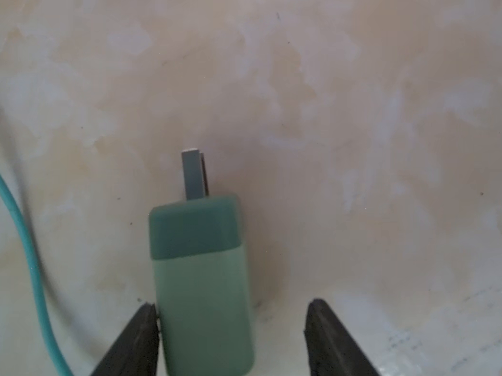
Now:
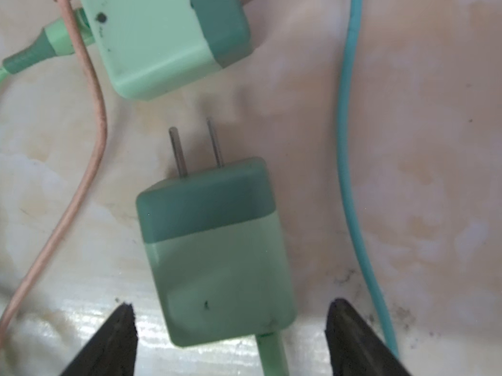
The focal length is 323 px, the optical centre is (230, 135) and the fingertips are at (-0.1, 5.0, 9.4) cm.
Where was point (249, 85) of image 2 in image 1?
out of view
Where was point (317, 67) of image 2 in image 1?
[11, 242]
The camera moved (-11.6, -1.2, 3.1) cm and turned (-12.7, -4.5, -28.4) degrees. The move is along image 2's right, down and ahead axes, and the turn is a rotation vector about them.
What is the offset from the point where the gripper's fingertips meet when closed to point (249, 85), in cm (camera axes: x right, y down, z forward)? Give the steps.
Same point in image 1: out of view, so can't triangulate
Depth by eye ≈ 11.7 cm
Right of the camera = (x - centre x) × depth / focal length = (249 - 230) × 11.7 / 323 = 0.7 cm
Down from the camera = (y - centre y) × depth / focal length = (85 - 135) × 11.7 / 323 = -1.8 cm
Offset = (right, down, depth) - fingertips = (0.7, -1.8, 11.7) - (-0.1, 5.0, 9.4) = (0.8, -6.8, 2.3) cm
Between the fingers? no
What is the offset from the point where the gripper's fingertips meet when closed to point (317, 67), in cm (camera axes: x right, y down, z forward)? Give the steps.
Same point in image 1: (11, 242)
Lens distortion: small
Without the rotation = (11, 242) rotated by (12.7, 4.5, 28.4) degrees = (42, 64)
Shift in x = 42 - 317 = -275 px
Pixels from centre = 42 - 230 = -188 px
Depth = (focal length × move right - pixels from centre × move ahead) / shift = (323 × (-11.6) - (-188) × 3.1) / (-275) = (-3746.8 - (-582.8)) / (-275) = -3164 / (-275) = 11.5 cm
Right of the camera = (x - centre x) × depth / focal length = (317 - 230) × 11.5 / 323 = 3.1 cm
Down from the camera = (y - centre y) × depth / focal length = (67 - 135) × 11.5 / 323 = -2.4 cm
Offset = (right, down, depth) - fingertips = (3.1, -2.4, 11.5) - (-0.1, 5.0, 9.4) = (3.2, -7.4, 2.1) cm
Between the fingers? no
